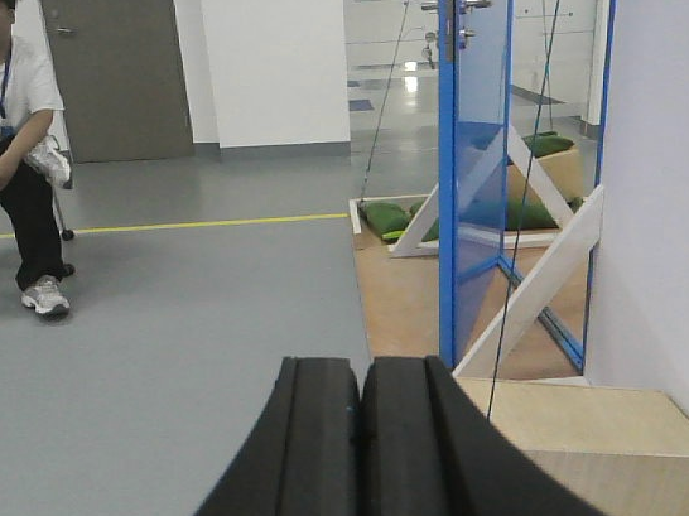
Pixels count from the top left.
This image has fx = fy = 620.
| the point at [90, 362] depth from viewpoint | 212 cm |
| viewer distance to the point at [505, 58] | 218 cm |
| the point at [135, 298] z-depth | 257 cm |
